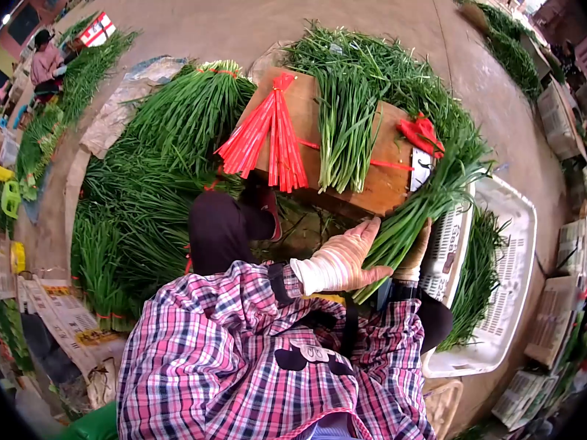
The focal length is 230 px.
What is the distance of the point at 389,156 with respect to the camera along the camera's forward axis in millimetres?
587

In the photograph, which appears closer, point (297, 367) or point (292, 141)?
point (297, 367)

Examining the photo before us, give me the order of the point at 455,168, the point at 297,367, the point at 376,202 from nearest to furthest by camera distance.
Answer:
the point at 297,367 → the point at 455,168 → the point at 376,202

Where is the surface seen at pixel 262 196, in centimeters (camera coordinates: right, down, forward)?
(-11.0, -8.1, 79.2)

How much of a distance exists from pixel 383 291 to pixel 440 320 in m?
0.189

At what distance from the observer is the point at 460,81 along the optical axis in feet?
3.188

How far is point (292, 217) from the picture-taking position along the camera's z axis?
85.4cm

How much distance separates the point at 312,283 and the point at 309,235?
546mm

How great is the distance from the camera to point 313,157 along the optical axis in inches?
22.70

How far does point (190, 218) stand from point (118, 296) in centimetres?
61.4

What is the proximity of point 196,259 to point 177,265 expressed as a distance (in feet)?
1.112

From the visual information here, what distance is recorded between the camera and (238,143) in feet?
1.872

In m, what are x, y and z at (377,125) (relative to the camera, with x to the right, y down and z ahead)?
(0.241, -0.269, 0.575)

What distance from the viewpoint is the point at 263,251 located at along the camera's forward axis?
33.18 inches

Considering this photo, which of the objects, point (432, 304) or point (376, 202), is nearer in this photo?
point (432, 304)

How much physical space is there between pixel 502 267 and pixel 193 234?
45.20 inches

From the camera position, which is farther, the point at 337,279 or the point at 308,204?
the point at 308,204

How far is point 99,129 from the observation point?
63.8 cm

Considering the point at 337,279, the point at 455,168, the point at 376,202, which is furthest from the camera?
the point at 376,202

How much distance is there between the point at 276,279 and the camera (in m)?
0.302

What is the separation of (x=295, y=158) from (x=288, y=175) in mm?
53

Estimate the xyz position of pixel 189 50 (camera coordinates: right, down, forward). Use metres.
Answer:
(-0.665, -1.061, 1.005)

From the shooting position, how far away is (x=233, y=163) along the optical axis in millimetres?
564
